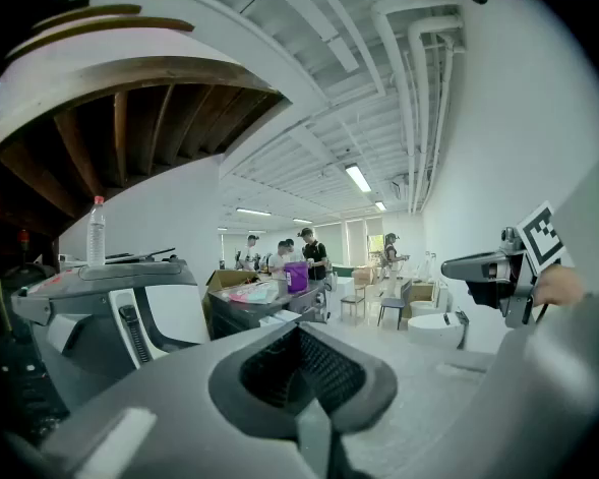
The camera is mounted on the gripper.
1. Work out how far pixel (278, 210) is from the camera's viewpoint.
5.02 m
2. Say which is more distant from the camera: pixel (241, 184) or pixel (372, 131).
pixel (241, 184)
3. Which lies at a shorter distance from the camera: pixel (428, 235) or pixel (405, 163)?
pixel (405, 163)
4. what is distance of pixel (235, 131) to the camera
1.57 m
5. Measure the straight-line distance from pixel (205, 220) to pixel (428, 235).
5.24 m
